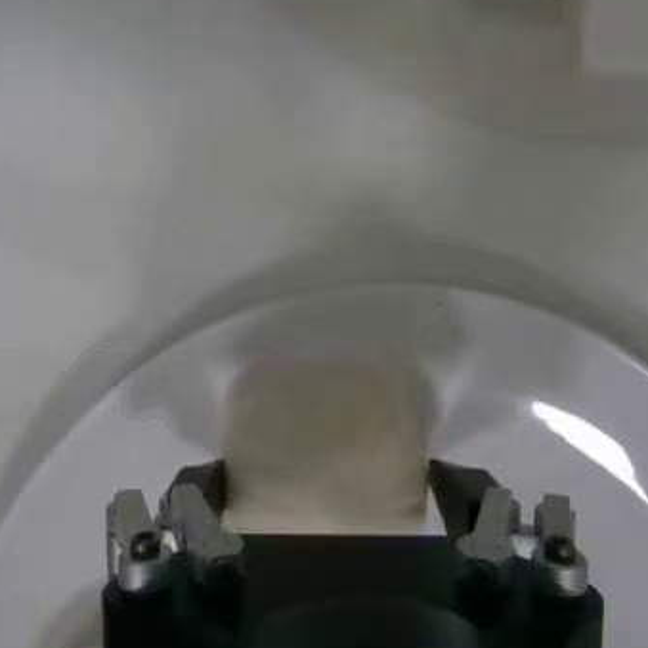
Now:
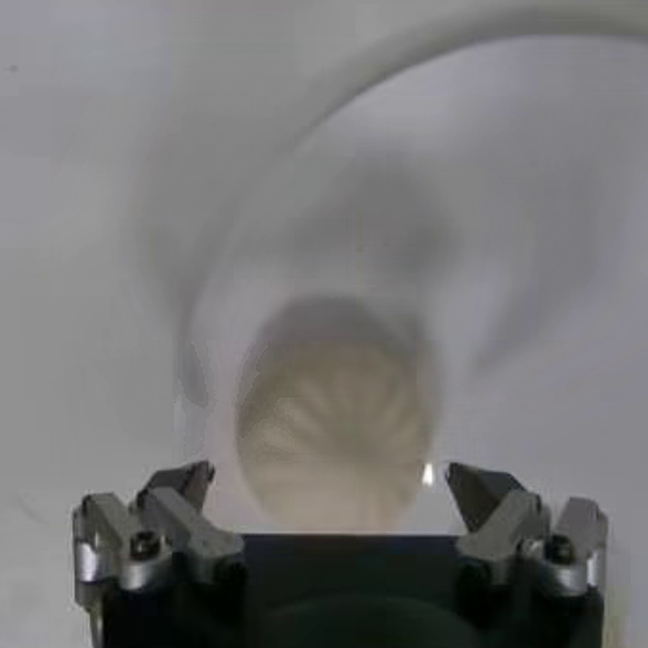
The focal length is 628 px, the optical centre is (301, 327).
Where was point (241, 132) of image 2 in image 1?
[40, 375]
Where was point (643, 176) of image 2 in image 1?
[488, 419]
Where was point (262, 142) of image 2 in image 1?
[64, 386]
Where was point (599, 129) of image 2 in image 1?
[434, 372]
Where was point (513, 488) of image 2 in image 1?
on the gripper
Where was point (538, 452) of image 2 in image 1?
out of view
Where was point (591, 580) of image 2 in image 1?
on the gripper
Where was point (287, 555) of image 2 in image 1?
on the gripper
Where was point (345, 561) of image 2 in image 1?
on the gripper
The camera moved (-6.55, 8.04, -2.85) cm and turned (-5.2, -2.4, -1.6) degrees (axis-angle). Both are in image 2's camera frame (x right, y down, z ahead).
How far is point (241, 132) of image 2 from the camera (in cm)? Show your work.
Match in image 1: (40, 375)
Lens distortion: small
With the camera's turn undone = (40, 375) rotated by (5.2, 2.4, 1.6) degrees = (70, 311)
Disparity in y = 311 - 132 = 179 px
Pixels from centre = 311 - 327 = -16 px
Depth = (focal length · move down - pixels from centre · move ahead) / disparity = (628 · 8.04 - (-16) · (-2.85)) / 179 = (5049.12 - 45.6) / 179 = 5003.52 / 179 = 28.0 cm
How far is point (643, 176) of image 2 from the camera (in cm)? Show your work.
Match in image 1: (488, 419)
Lens distortion: small
With the camera's turn undone = (488, 419) rotated by (5.2, 2.4, 1.6) degrees = (513, 368)
Disparity in y = 368 - 176 = 192 px
Pixels from centre = 368 - 327 = 41 px
Depth = (focal length · move down - pixels from centre · move ahead) / disparity = (628 · 8.04 - 41 · (-2.85)) / 192 = (5049.12 - (-116.85)) / 192 = 5165.97 / 192 = 26.9 cm
